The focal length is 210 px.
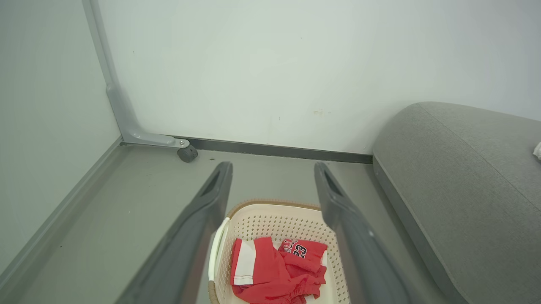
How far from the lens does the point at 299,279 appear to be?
0.42m

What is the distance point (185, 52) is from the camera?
1.814ft

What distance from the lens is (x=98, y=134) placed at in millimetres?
543

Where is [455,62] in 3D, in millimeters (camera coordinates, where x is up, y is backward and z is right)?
(303, -597, 566)

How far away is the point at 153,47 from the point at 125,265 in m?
0.56

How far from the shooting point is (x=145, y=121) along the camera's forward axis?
687mm

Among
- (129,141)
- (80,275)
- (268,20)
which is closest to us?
(80,275)

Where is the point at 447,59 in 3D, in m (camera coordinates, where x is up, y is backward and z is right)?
(0.309, -0.590, 0.533)

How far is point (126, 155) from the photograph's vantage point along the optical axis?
681 mm

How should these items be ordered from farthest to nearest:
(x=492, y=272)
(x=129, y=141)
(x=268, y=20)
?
(x=129, y=141)
(x=268, y=20)
(x=492, y=272)

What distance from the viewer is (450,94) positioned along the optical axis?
667 mm

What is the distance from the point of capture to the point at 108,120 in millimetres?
578

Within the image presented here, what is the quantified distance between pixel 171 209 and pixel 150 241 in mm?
100

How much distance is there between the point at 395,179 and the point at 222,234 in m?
0.53

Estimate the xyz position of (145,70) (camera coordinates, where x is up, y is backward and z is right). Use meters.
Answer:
(0.265, -0.577, -0.371)

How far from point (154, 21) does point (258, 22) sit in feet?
0.88

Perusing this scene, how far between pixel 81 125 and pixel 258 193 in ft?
1.66

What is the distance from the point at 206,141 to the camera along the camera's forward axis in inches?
29.43

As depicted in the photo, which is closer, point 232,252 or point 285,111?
point 232,252

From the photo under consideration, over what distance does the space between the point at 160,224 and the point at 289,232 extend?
0.34 metres

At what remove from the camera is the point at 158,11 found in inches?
19.18

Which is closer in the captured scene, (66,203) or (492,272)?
(492,272)
